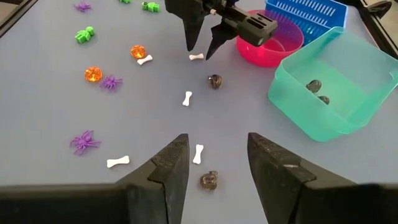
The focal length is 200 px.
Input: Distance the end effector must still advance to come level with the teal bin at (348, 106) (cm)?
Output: Roughly 22.1 centimeters.
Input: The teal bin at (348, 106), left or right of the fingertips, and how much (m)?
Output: 0.241 meters right to line up with the teal bin at (348, 106).
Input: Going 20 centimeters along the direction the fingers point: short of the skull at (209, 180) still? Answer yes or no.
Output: no
